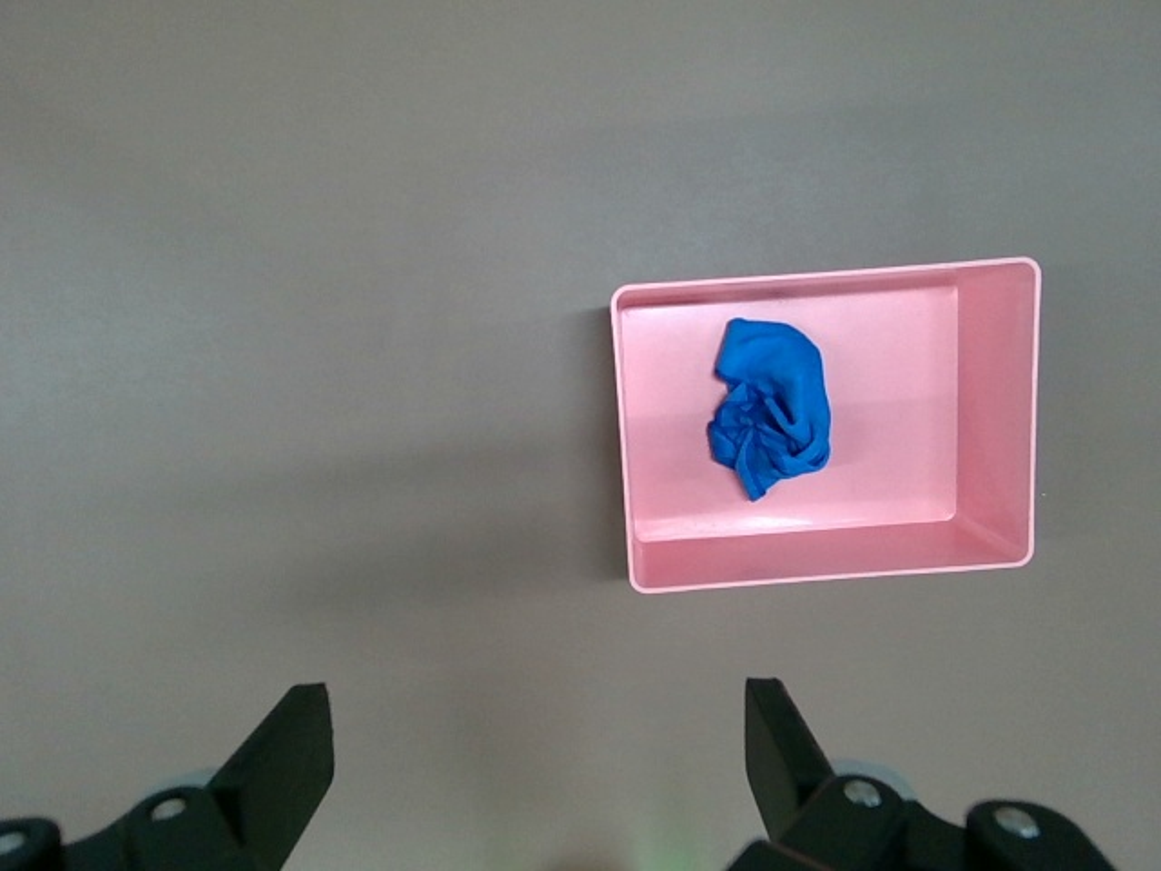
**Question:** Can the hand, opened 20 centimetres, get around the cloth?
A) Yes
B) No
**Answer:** A

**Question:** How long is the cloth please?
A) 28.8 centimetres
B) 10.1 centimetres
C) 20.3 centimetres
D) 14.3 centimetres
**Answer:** D

